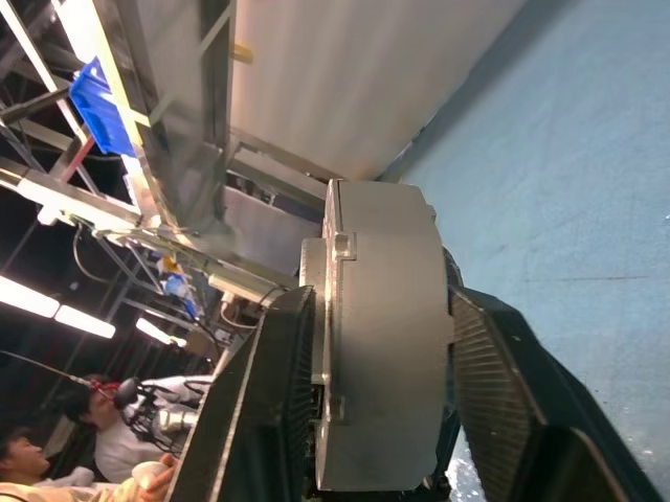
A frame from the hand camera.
From the camera, how far is the surface at (626, 338)? Answer: Roughly 20.5 cm.
Compute the depth of the surface at (649, 268) in camera coordinates. Answer: Roughly 20.8 cm.
the depth at the surface at (182, 194)? Answer: Roughly 92.9 cm.
